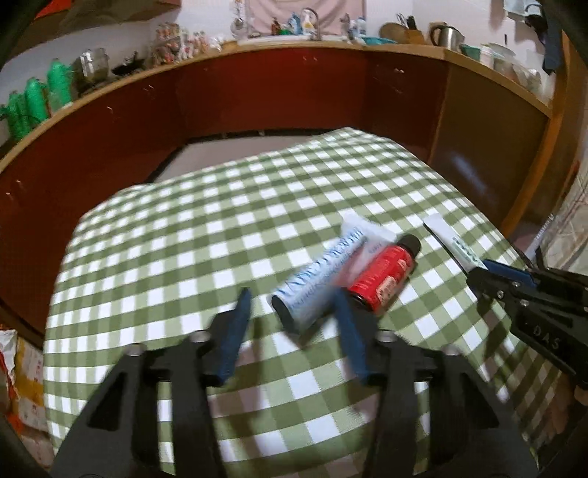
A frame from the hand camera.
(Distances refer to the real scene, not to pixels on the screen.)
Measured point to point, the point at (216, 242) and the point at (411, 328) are 6.2 inches apart.
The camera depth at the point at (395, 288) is 4.9 inches.
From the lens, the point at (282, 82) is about 52.7 inches away.
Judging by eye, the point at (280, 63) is 48.2 inches from the camera.
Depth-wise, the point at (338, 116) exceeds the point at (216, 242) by 53.1 inches.
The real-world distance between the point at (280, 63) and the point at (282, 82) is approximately 5.9 inches.
